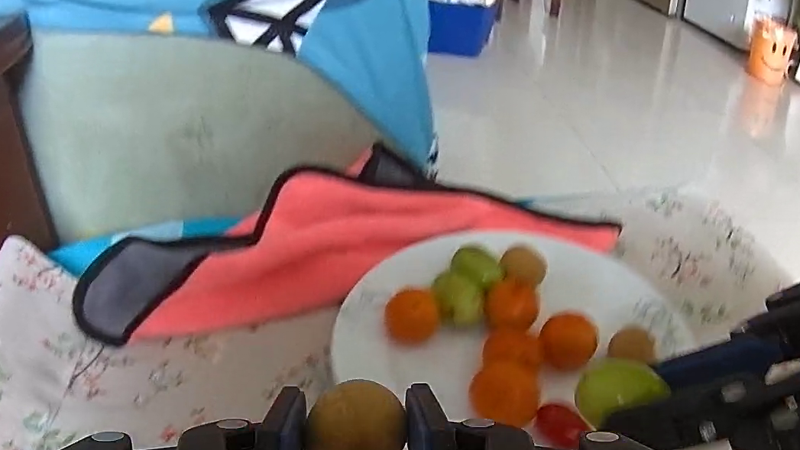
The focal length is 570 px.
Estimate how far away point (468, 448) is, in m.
0.103
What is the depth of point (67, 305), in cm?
34.0
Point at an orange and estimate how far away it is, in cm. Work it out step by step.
Location: (569, 335)
Opposite edges: (564, 313), (576, 369)
Size in pixels = sqrt((576 - 564)^2 + (369 - 313)^2) = 57 px
Physical size: about 3.0 cm
Distance from the camera = focal length * physical size / size in pixels = 570 * 3.0 / 57 = 30.0 cm
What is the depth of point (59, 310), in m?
0.332
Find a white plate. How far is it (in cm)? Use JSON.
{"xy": [594, 283], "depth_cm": 33.9}
